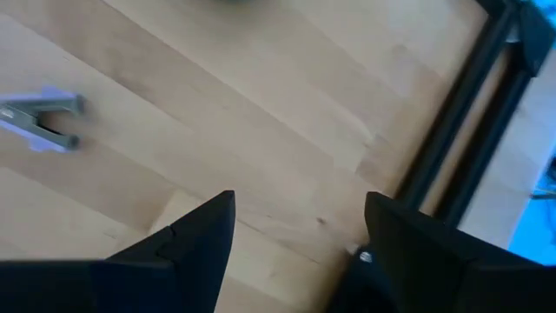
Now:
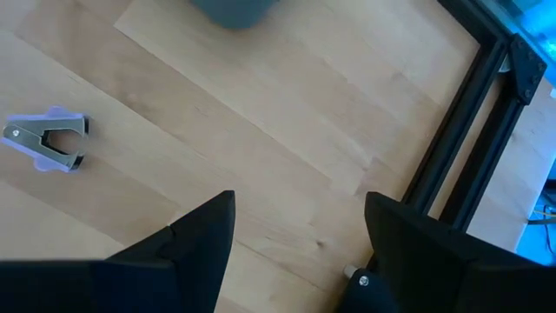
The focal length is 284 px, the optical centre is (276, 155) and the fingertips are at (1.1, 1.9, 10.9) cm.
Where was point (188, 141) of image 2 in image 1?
[185, 120]
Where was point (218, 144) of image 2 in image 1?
[216, 123]
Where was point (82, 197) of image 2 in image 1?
[80, 178]
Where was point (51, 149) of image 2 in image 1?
[46, 129]
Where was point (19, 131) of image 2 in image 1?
[13, 112]
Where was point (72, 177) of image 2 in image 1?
[68, 157]
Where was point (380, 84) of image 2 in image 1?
[382, 58]
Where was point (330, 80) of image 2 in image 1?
[331, 55]
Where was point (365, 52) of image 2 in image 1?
[367, 25]
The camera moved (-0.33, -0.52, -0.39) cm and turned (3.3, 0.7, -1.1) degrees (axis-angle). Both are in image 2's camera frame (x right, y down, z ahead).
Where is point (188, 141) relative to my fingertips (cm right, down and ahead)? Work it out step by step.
Same point in image 1: (185, 120)
Lens distortion: small
Without the rotation = (185, 120) rotated by (-3.3, -0.7, 1.1) degrees = (182, 135)
Shift in x = 182 - 188 = -6 px, too small to triangulate
Estimated depth ≈ 24.1 cm
Right of the camera = (x - centre x) * depth / focal length = (188 - 276) * 24.1 / 284 = -7.5 cm
Down from the camera = (y - centre y) * depth / focal length = (141 - 155) * 24.1 / 284 = -1.2 cm
Offset = (right, down, depth) - fingertips = (-7.5, -1.2, 24.1) - (1.1, 1.9, 10.9) = (-8.6, -3.1, 13.2) cm
Would the fingertips close on that exact spot? no
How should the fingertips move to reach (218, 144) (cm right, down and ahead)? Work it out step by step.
Same point in image 1: (216, 123)
Lens distortion: small
Without the rotation = (216, 123) rotated by (-3.3, -0.7, 1.1) degrees = (213, 138)
Shift in y = 138 - 144 = -6 px, too small to triangulate
Estimated depth ≈ 24.8 cm
Right of the camera = (x - centre x) * depth / focal length = (218 - 276) * 24.8 / 284 = -5.1 cm
Down from the camera = (y - centre y) * depth / focal length = (144 - 155) * 24.8 / 284 = -1.0 cm
Offset = (right, down, depth) - fingertips = (-5.1, -1.0, 24.8) - (1.1, 1.9, 10.9) = (-6.2, -2.9, 13.9) cm
Would the fingertips close on that exact spot? no
